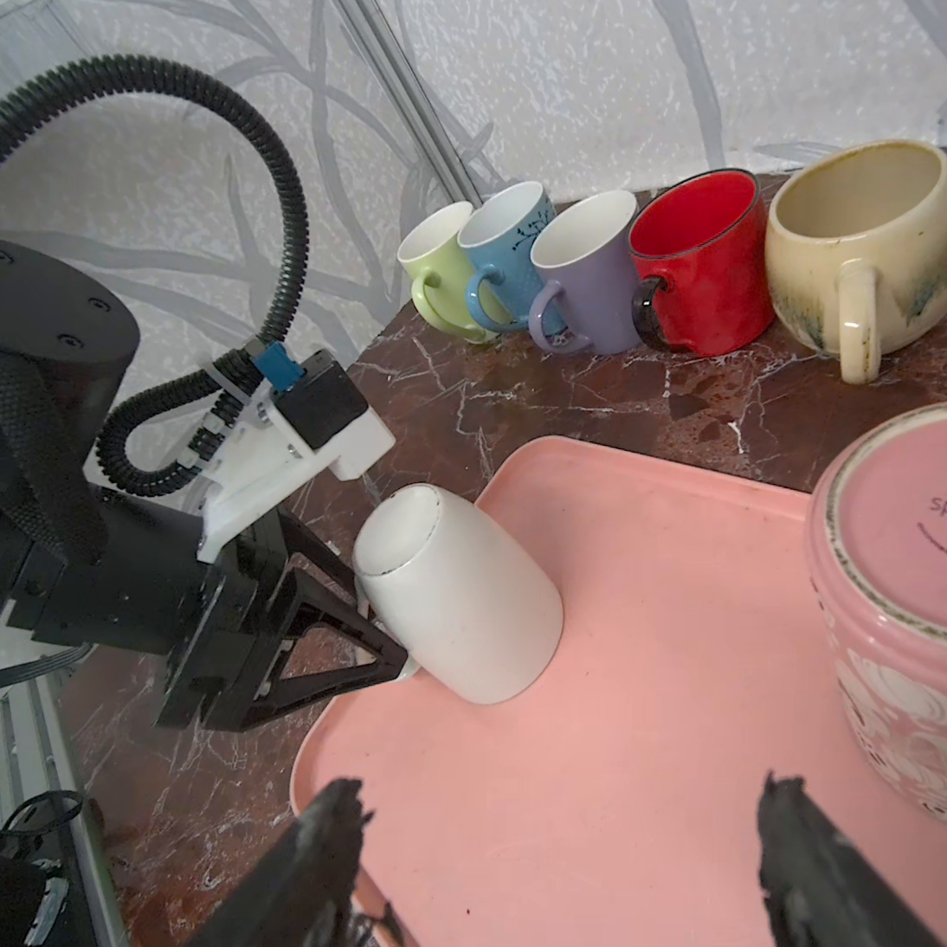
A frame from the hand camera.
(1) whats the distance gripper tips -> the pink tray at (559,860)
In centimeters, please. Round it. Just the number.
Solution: 20
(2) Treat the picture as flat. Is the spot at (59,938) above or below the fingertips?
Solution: below
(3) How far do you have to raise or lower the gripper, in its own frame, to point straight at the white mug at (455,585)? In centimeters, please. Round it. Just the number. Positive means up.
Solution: -9
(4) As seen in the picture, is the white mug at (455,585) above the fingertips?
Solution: yes
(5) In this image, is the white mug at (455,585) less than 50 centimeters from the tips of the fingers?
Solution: yes
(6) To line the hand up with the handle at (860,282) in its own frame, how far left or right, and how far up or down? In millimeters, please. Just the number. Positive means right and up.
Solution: [+146, +38]
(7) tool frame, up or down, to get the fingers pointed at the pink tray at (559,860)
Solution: down
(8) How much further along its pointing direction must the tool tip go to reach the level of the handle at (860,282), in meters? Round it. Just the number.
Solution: 0.23
